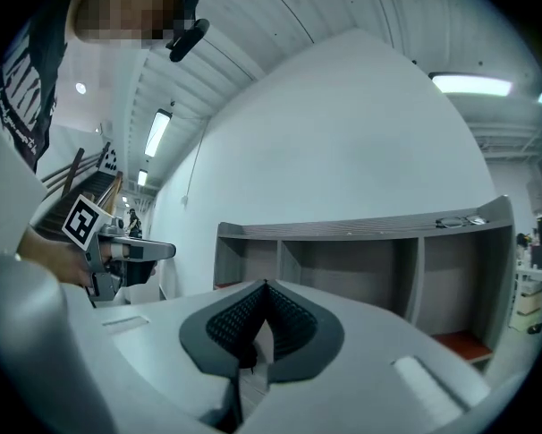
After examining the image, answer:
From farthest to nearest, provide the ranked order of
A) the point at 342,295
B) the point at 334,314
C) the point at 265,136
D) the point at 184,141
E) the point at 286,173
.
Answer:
the point at 184,141, the point at 265,136, the point at 286,173, the point at 342,295, the point at 334,314

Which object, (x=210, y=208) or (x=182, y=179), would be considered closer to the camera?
(x=210, y=208)

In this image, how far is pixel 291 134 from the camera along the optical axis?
56.0 cm

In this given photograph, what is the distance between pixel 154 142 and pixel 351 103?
2.45 metres

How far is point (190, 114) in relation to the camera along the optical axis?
1.48 m

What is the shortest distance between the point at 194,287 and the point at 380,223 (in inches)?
45.82

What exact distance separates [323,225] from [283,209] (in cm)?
17.1

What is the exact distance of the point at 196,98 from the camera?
1.26 m

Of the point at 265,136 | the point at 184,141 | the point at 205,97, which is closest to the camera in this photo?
the point at 265,136

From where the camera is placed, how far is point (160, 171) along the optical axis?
302.6 centimetres

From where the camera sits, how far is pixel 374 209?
324 mm

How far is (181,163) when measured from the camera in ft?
6.58

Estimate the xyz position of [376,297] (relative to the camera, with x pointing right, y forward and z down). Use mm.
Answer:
(281, 277, 216)

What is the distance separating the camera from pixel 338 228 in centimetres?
36.8

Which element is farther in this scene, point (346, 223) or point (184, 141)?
point (184, 141)

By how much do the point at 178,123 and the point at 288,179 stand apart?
2291 millimetres

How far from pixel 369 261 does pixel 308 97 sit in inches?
30.23

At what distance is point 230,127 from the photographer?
100.7cm

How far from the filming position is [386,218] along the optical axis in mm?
292

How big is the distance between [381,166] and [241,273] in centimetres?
67.3

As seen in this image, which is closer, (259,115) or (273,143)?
(273,143)

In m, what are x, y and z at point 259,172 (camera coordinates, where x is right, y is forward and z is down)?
(-0.055, 0.641, -0.220)

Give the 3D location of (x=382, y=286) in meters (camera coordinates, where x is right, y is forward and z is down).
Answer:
(0.293, 0.274, 0.184)
